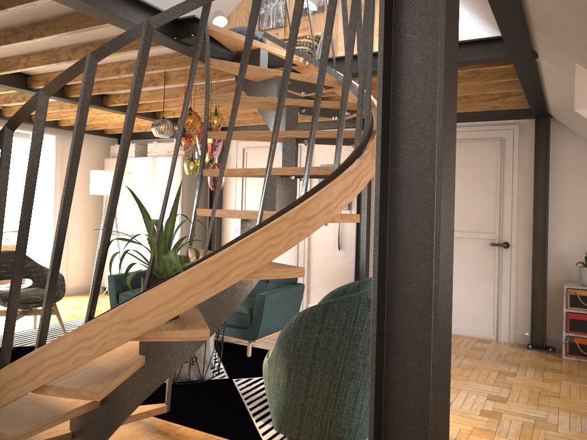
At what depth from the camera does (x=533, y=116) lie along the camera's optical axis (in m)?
5.16

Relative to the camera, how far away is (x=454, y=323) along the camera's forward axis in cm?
563

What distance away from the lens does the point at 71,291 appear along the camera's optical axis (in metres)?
7.34

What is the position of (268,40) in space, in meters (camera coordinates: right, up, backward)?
(-0.20, 1.26, -4.06)

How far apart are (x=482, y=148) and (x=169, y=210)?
406 cm

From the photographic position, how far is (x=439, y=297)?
3.26 feet

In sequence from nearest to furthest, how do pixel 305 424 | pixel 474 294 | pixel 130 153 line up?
pixel 305 424, pixel 474 294, pixel 130 153

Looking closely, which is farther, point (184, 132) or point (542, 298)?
point (542, 298)

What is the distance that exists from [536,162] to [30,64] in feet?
15.6

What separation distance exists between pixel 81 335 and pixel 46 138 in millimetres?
5801

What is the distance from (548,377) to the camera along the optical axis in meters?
4.22

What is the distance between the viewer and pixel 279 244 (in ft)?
6.68

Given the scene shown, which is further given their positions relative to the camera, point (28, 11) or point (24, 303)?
point (24, 303)

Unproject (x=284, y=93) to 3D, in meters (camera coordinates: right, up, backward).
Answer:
(-0.04, 0.44, -2.12)

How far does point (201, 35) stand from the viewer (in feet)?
6.54

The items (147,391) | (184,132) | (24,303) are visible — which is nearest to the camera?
(147,391)

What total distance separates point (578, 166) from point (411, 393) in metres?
4.87

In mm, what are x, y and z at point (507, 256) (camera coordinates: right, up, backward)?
(2263, -619, -5369)

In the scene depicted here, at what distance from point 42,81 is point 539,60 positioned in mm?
4055

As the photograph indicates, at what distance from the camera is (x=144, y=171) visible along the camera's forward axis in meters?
7.17

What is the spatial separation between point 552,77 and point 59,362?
3424mm

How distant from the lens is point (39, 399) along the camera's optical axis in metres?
2.38

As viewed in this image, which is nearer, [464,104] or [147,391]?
[147,391]
